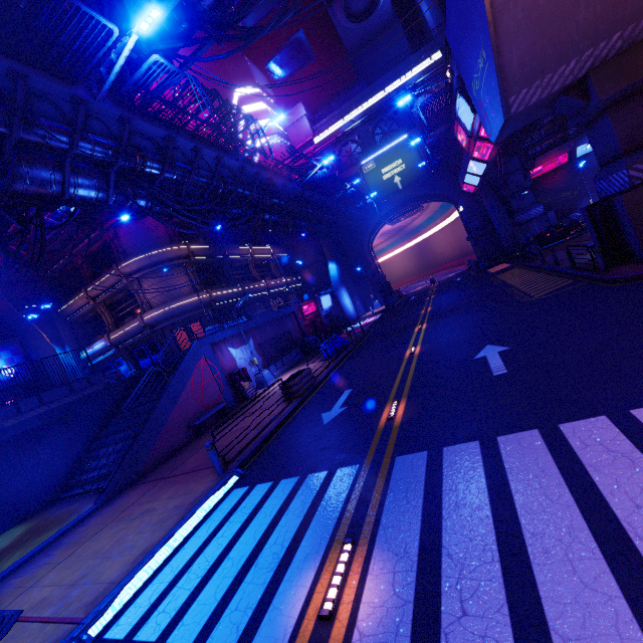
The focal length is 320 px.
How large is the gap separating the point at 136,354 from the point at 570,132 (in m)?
50.0

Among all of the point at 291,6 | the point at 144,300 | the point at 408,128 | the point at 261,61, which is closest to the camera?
the point at 291,6

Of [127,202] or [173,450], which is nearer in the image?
[127,202]

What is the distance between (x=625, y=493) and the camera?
4020mm

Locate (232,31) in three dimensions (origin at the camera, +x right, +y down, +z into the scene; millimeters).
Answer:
(-12627, -41162, 45656)

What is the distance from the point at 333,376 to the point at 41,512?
14.7 meters

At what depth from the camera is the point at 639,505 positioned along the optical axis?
3.80 meters

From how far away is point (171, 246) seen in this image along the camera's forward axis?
2759 cm

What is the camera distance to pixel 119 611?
19.6 feet

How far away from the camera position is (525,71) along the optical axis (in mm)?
11930

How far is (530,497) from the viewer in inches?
179

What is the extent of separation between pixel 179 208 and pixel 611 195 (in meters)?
18.8

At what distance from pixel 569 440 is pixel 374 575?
3.79 m

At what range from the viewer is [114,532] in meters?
9.16

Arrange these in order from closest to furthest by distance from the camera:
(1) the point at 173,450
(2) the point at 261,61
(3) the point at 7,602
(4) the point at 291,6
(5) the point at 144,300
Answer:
(3) the point at 7,602
(4) the point at 291,6
(1) the point at 173,450
(5) the point at 144,300
(2) the point at 261,61

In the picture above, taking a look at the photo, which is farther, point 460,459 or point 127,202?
point 127,202

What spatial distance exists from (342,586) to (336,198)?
30.2 meters

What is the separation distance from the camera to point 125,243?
27.4m

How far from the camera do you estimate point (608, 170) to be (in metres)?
13.4

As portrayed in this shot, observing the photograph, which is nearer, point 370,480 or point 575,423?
point 575,423

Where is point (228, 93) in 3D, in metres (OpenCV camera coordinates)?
(-13.14, -32.18, 45.47)

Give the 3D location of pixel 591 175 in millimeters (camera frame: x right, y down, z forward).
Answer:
(29734, -16113, 35438)

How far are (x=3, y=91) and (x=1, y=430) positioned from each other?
578 inches
